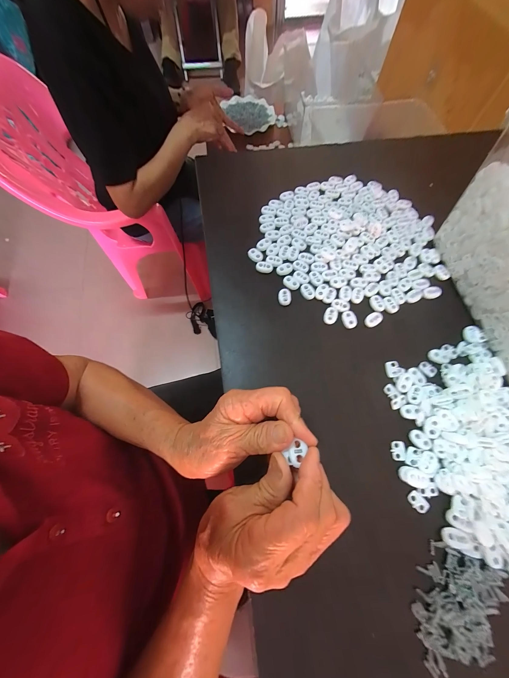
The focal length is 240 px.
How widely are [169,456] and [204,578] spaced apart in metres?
0.090

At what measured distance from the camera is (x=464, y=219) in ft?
0.958

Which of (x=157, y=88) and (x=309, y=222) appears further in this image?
(x=157, y=88)

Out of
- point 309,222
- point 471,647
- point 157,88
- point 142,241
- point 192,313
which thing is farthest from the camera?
point 192,313

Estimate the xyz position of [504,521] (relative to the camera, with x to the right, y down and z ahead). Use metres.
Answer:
(0.231, 0.169, 0.212)

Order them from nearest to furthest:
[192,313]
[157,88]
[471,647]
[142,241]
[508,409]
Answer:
1. [471,647]
2. [508,409]
3. [157,88]
4. [142,241]
5. [192,313]

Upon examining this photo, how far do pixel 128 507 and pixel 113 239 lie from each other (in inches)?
37.14

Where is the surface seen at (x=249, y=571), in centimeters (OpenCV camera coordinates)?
(-0.2, 13.4, 13.4)

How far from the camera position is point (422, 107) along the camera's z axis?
0.606 metres

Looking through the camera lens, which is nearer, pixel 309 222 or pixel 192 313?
pixel 309 222

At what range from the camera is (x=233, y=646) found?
48.3 centimetres

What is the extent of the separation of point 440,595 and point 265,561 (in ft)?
0.634

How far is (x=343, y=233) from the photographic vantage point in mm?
344

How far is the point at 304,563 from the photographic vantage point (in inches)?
5.84

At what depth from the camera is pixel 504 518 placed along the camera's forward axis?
0.213 metres

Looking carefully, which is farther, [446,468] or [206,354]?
[206,354]

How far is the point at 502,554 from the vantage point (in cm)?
20.6

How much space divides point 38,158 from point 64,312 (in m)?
1.012

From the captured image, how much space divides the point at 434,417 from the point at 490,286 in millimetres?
167

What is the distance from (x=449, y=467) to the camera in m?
0.232

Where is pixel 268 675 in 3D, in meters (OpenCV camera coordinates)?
(0.012, 0.279, 0.190)

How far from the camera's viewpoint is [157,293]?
4.006 feet

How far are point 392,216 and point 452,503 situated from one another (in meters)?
0.371
